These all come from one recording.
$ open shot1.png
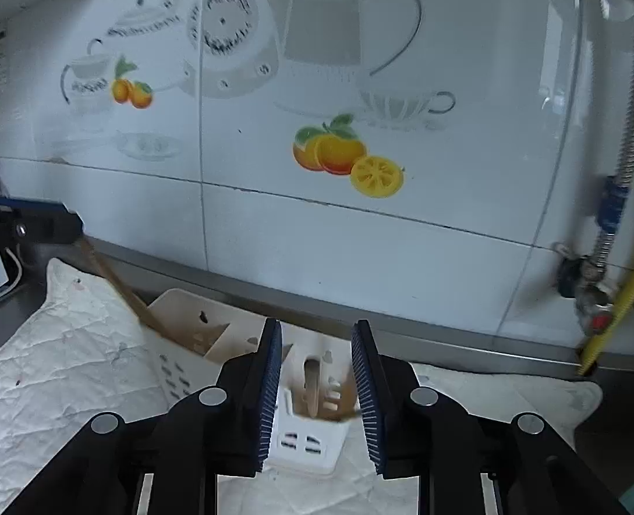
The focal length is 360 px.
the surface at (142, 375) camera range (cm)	39
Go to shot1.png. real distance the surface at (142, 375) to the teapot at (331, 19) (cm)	43
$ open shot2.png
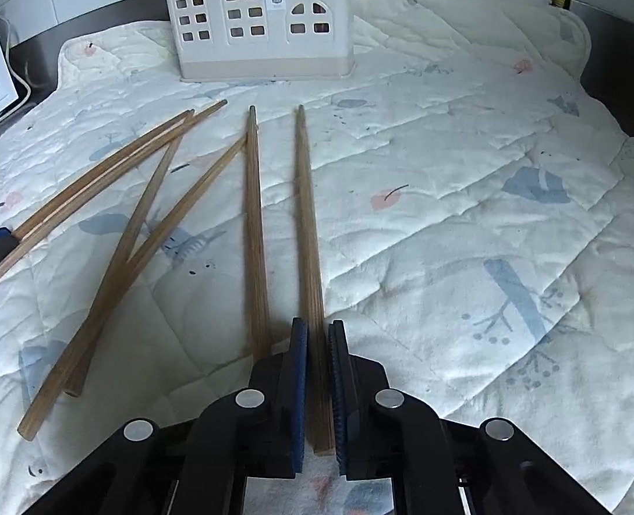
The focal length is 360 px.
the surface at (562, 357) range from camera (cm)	11
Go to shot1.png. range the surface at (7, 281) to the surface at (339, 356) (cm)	61
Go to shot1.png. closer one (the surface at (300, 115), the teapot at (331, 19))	teapot at (331, 19)
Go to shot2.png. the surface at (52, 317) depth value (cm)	14
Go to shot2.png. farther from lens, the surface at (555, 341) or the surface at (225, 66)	surface at (225, 66)
